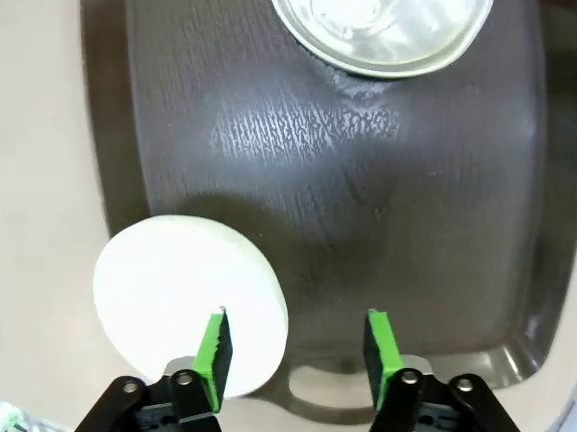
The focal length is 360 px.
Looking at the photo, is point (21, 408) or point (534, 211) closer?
point (534, 211)

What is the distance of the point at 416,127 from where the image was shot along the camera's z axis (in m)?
0.187

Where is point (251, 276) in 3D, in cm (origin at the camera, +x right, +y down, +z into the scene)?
(-1.7, 2.8, 16.6)

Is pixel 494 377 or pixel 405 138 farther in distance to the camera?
pixel 494 377

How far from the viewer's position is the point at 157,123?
20.5 centimetres

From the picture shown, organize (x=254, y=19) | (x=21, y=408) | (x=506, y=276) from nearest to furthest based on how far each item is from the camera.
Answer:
1. (x=254, y=19)
2. (x=506, y=276)
3. (x=21, y=408)

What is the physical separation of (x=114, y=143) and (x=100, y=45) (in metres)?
0.062

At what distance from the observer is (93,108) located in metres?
0.184

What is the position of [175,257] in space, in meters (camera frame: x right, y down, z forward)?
(-0.055, 0.020, 0.169)

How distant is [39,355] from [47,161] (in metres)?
0.215

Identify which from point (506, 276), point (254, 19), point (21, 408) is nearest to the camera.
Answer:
point (254, 19)

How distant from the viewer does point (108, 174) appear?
7.78 inches

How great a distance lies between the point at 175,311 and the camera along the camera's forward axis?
0.179 metres

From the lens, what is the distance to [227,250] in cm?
16.4

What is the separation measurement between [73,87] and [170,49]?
80mm

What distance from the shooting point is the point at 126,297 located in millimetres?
181

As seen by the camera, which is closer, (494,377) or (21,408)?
(494,377)

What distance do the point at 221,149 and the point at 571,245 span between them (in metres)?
0.220

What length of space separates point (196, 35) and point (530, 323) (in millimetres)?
285

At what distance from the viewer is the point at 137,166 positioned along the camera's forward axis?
8.39 inches

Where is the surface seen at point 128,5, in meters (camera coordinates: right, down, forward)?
(-0.098, -0.132, 0.184)

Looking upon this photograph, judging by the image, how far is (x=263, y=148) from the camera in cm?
20.2

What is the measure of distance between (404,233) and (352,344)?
85mm
